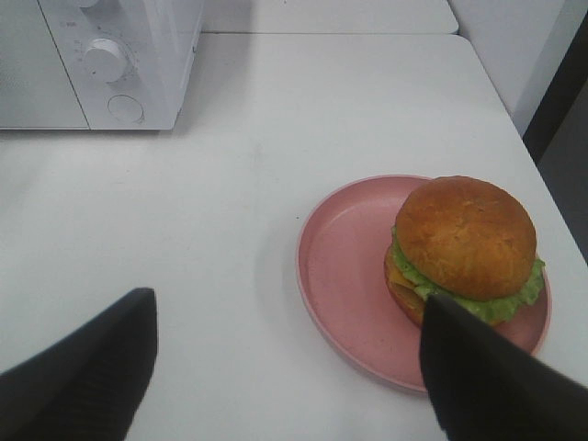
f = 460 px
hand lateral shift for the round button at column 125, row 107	left 7 in
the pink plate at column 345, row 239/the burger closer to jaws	the burger
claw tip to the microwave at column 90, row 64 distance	15 in
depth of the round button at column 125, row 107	19 in
